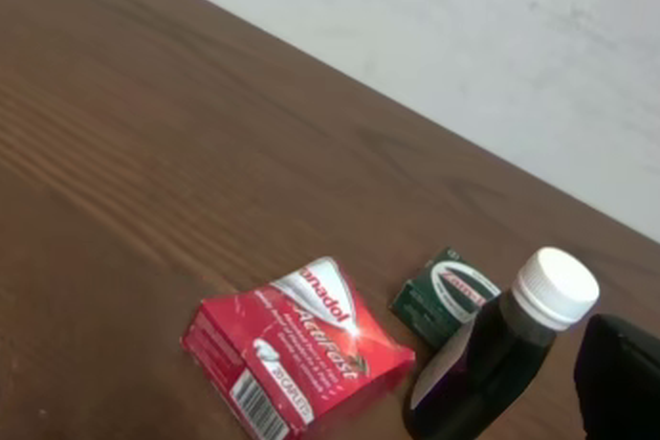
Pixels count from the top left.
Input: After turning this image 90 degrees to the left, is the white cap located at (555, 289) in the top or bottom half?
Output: top
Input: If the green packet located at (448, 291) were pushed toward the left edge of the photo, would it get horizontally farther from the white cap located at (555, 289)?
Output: yes
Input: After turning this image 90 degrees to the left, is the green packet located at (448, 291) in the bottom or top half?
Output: top
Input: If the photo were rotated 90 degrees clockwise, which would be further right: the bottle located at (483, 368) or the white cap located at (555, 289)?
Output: the white cap
